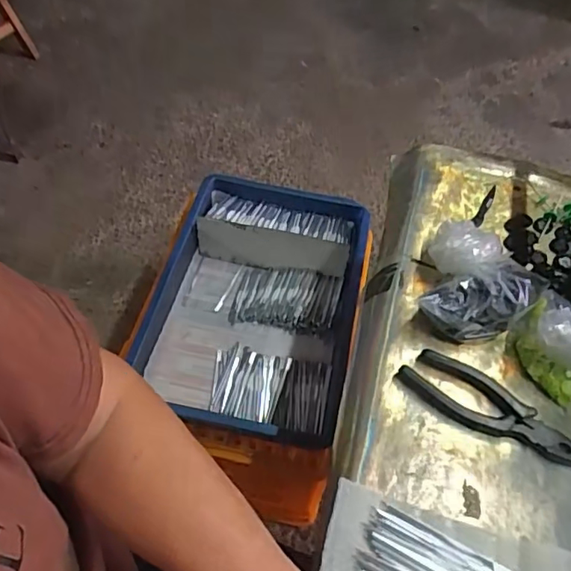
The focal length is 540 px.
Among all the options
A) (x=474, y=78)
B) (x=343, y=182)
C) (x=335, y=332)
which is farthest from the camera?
(x=474, y=78)

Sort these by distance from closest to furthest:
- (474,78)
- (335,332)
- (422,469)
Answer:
(422,469)
(335,332)
(474,78)

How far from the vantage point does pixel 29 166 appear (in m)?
1.374

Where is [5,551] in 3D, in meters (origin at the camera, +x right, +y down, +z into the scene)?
(-0.121, 0.114, 0.233)

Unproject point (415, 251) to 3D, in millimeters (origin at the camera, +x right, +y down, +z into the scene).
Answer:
(140, -37, 581)

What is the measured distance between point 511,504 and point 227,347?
0.477 m

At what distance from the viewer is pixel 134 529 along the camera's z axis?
0.304 m

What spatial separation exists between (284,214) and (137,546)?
673 millimetres

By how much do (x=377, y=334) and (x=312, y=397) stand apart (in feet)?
0.772

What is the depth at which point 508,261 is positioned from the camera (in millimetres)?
538

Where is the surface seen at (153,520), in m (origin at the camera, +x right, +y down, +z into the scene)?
(-0.073, 0.131, 0.301)

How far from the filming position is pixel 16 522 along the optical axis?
24.3 centimetres

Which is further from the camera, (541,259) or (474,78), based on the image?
(474,78)

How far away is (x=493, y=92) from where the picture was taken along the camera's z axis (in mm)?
1748

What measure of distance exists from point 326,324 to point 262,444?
0.648 feet

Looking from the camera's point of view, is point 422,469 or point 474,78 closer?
point 422,469

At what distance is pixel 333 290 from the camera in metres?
0.861

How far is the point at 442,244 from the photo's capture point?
1.768ft

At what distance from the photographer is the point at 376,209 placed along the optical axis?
136.5 centimetres

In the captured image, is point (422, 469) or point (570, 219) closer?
point (422, 469)

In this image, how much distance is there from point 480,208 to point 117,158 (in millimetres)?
1093

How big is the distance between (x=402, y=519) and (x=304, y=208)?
0.601m

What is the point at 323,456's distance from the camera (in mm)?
714
